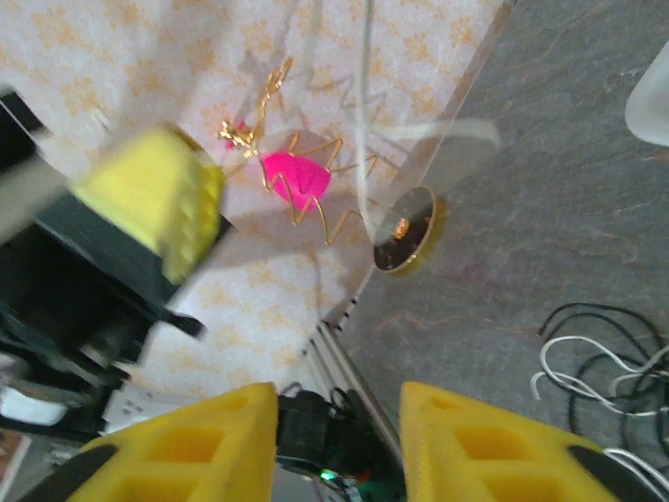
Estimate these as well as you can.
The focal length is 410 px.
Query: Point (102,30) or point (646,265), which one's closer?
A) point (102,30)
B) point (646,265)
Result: B) point (646,265)
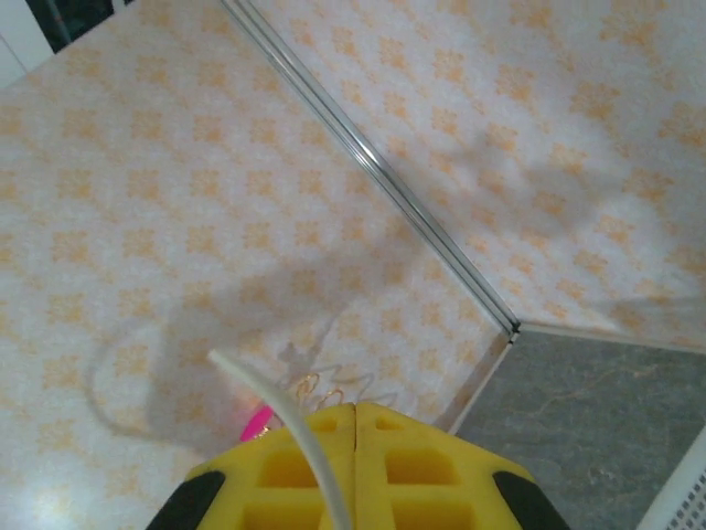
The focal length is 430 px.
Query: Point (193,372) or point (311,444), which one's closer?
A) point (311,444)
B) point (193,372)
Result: A) point (311,444)
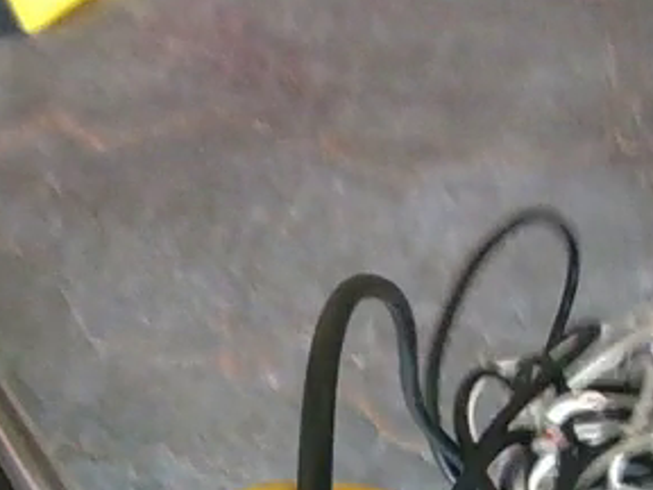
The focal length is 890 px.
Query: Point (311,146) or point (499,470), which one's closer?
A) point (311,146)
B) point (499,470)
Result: B) point (499,470)
